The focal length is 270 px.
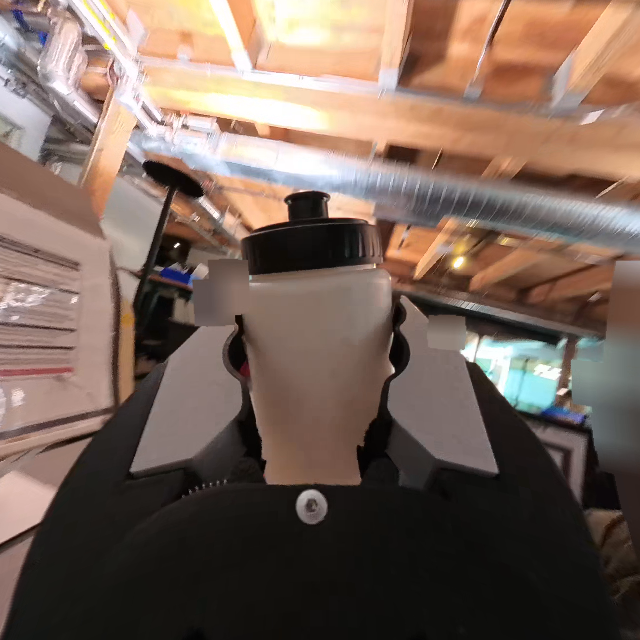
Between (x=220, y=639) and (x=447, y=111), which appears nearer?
(x=220, y=639)

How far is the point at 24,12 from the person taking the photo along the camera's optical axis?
2180 millimetres

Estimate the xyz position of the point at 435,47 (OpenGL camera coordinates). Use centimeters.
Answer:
(88.7, 208.4, -205.6)

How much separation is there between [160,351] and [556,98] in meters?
3.894

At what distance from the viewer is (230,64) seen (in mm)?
2414

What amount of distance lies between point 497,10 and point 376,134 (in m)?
0.973

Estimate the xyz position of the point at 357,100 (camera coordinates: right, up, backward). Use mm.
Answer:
(302, 1785, -2180)

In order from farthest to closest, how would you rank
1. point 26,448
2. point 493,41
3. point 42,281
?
point 493,41 → point 42,281 → point 26,448

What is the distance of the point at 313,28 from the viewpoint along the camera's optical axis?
2147 millimetres

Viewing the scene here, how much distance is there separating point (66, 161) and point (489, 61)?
4848 mm

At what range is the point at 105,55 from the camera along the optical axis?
8.364 ft

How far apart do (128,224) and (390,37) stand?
514.9cm

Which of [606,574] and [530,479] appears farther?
[606,574]

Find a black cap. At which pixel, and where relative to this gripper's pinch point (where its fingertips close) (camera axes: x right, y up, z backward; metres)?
[311, 247], offset (-0.002, 0.012, 0.053)

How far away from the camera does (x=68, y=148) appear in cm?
322.0

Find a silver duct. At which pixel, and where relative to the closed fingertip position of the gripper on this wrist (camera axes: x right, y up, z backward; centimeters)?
(485, 204), offset (146.6, 101.0, -222.9)

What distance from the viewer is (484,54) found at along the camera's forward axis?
6.571 ft

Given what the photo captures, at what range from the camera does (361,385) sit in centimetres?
11.5

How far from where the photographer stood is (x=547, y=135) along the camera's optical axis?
1964 millimetres

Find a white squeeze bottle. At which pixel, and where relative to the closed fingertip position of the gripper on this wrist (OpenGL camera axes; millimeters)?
[317, 346], offset (-1, -25, 46)
